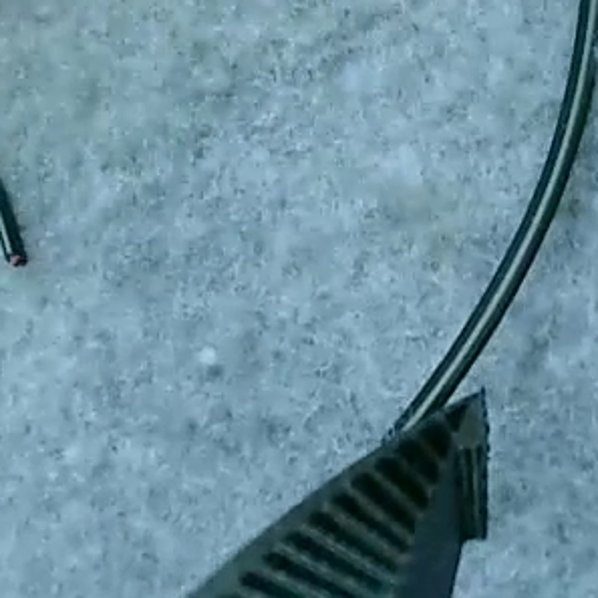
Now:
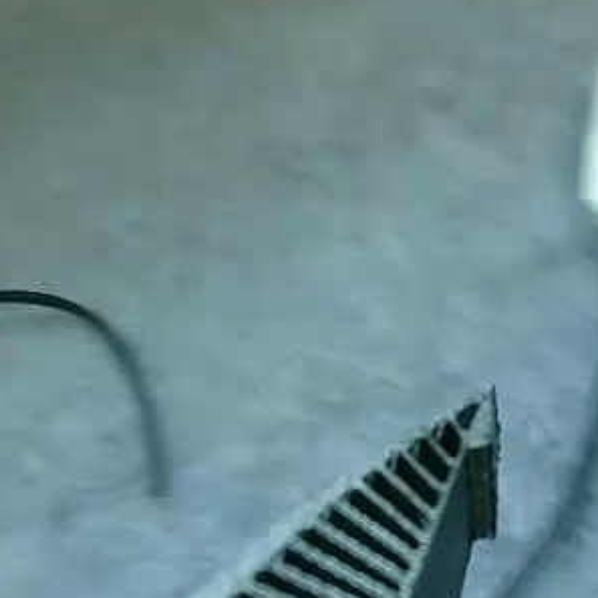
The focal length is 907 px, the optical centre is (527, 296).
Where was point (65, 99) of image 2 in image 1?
out of view
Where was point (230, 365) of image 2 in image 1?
[62, 68]
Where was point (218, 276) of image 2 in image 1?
out of view
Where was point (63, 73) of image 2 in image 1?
out of view
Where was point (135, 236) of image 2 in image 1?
out of view
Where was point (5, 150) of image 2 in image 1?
out of view
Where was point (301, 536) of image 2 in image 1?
on the gripper
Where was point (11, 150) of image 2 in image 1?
out of view
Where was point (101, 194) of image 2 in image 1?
out of view
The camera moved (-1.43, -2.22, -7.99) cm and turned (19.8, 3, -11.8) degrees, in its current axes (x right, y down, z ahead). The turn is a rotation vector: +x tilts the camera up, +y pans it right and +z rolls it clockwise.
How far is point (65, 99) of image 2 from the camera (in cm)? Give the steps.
Match in image 1: out of view, so can't triangulate
Depth ≈ 36.9 cm
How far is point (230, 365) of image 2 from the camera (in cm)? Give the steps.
Match in image 1: (62, 68)
Lens distortion: small
Corrected for the turn = (62, 68) rotated by (-19.8, -3, 11.8) degrees = (46, 289)
Disparity in x = 46 − 230 = -184 px
Pixels from centre = 46 − 527 = -481 px
Depth = (focal length × move right − pixels from centre × move ahead) / disparity = (907 × (-1.43) − (-481) × (-7.99)) / (-184) = (-1297.01 − 3843.19) / (-184) = -5140.2 / (-184) = 27.9 cm
